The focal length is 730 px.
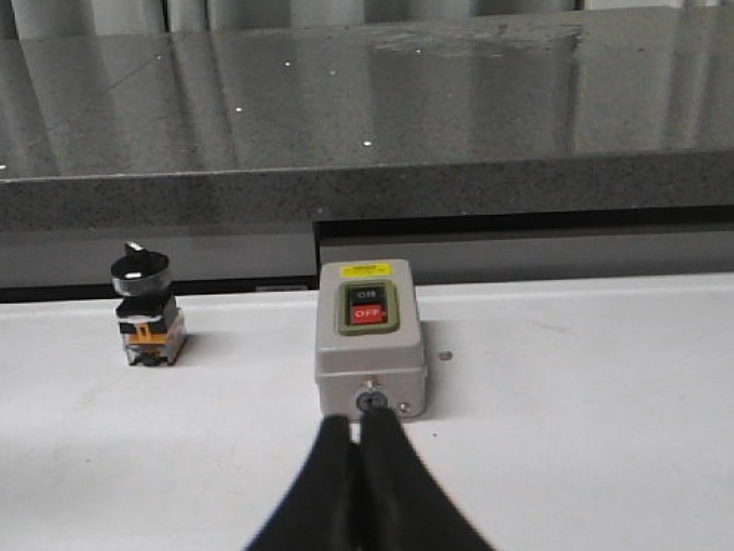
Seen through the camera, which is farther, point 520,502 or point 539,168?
point 539,168

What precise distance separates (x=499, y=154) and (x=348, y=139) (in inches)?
4.56

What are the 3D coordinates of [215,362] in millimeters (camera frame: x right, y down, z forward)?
(-96, 55, 460)

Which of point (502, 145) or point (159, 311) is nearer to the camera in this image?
point (159, 311)

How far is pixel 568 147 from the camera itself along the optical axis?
497 mm

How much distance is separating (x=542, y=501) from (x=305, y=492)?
0.283 metres

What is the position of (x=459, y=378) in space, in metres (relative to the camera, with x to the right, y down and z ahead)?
(0.054, 0.061, 0.431)

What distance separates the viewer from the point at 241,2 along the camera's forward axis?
105.5cm

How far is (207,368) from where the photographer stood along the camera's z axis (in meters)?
0.455

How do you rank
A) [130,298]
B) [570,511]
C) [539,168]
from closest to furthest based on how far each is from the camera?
[570,511], [130,298], [539,168]

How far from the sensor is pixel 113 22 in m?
1.049

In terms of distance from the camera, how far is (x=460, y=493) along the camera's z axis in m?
0.350

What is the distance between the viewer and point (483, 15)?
1.030m

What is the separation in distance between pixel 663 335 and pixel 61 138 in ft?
1.527

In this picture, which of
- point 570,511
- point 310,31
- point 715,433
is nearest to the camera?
point 570,511

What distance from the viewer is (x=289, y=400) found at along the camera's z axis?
423mm

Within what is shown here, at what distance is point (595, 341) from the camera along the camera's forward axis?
1.508 feet

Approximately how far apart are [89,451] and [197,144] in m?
0.249

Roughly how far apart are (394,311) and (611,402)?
0.129 meters

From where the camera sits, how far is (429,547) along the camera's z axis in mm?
76

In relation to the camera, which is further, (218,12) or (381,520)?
(218,12)

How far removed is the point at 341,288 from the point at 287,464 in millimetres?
108

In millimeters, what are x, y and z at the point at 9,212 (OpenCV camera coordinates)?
(-245, -43, 498)
